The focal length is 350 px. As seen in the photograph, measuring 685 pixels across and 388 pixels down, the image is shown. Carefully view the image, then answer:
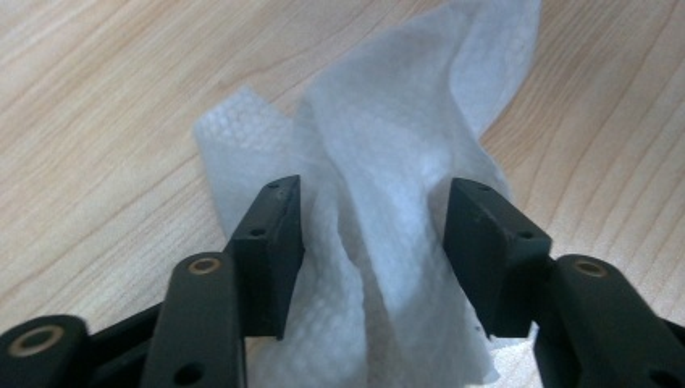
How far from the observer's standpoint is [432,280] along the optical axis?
0.093m

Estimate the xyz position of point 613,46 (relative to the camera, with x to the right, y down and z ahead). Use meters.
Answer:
(0.102, -0.056, 0.131)

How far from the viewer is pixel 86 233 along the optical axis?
0.111 metres

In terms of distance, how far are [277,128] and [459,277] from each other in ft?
0.217

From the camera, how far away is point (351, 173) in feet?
0.324

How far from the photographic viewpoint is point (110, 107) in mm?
122

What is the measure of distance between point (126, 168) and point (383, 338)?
0.098 metres

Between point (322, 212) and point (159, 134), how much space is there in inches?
2.60

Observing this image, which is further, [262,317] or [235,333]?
[262,317]

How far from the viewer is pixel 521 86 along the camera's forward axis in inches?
4.95

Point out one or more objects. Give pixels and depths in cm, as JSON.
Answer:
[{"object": "crumpled white wipe", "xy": [388, 194], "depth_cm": 9.7}]

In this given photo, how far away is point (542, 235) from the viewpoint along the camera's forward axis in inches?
2.67

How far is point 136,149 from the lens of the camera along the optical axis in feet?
0.388

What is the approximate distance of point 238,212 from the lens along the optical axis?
10.2cm

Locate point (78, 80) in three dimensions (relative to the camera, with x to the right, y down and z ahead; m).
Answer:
(-0.095, -0.041, 0.125)

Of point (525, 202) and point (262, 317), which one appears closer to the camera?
point (262, 317)
